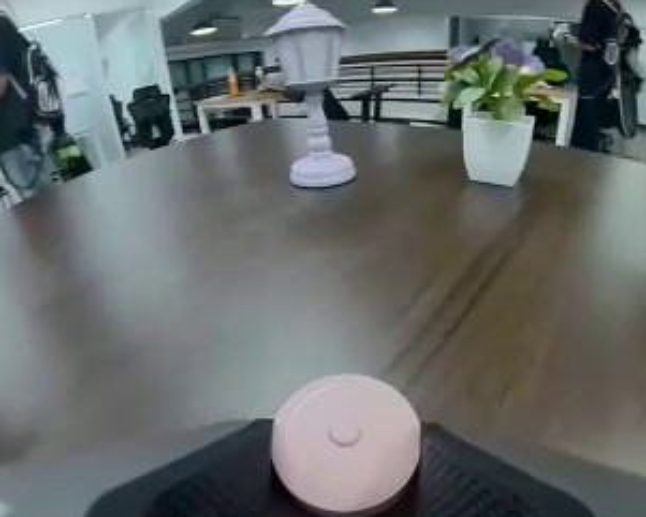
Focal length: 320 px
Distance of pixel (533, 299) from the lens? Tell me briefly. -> The depth is 0.160 meters.
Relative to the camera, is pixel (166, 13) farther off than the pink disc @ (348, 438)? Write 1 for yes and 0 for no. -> 1
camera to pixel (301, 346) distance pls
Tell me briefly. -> About 0.155 meters.
